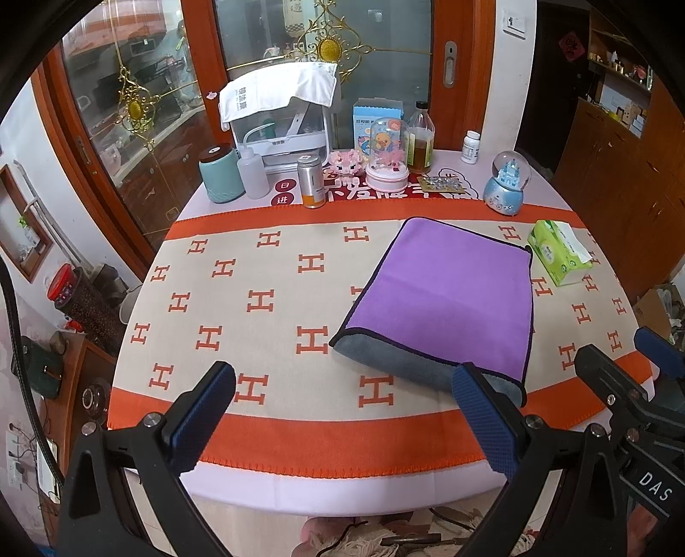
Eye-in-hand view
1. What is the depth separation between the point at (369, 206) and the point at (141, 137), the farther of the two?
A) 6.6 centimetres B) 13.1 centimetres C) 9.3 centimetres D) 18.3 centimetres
C) 9.3 centimetres
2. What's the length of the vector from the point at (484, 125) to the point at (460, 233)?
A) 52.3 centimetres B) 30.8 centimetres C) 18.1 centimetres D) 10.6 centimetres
A) 52.3 centimetres
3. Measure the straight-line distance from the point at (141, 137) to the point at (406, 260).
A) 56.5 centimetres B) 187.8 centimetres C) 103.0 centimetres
C) 103.0 centimetres
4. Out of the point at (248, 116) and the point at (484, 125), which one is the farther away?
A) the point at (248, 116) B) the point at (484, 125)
B) the point at (484, 125)
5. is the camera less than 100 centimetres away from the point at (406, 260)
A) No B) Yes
B) Yes
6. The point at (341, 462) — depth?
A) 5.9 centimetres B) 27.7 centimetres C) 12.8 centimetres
B) 27.7 centimetres
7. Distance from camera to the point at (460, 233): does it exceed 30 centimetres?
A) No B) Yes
B) Yes
